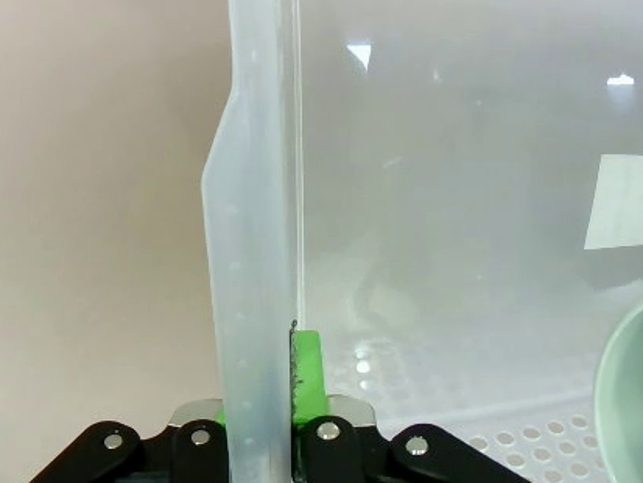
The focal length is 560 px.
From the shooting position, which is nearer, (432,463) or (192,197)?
(432,463)

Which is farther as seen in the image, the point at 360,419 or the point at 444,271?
the point at 444,271

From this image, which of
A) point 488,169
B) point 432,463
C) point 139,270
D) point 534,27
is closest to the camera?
point 432,463

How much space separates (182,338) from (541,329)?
172 millimetres

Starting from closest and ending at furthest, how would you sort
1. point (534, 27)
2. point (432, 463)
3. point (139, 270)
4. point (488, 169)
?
1. point (432, 463)
2. point (534, 27)
3. point (488, 169)
4. point (139, 270)

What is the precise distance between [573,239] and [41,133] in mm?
240

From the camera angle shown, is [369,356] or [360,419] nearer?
[360,419]

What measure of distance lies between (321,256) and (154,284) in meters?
0.081

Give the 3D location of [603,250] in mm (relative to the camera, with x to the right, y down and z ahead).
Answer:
(127, 5, 234)

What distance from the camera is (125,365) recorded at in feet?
0.924

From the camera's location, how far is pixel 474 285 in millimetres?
241

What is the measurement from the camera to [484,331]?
25.1 cm

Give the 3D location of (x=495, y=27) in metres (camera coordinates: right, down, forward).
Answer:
(0.065, -0.077, 0.189)

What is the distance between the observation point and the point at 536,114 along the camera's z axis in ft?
0.671

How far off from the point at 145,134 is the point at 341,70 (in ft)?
0.281

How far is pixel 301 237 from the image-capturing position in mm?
233

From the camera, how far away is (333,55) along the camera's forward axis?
19.9 centimetres

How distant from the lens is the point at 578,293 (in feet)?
0.797

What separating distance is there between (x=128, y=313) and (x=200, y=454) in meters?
0.182

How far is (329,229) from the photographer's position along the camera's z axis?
0.760ft

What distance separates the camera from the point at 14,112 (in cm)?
22.4

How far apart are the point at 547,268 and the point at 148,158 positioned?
0.179 meters

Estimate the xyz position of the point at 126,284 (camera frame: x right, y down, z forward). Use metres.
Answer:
(-0.092, 0.021, 0.258)
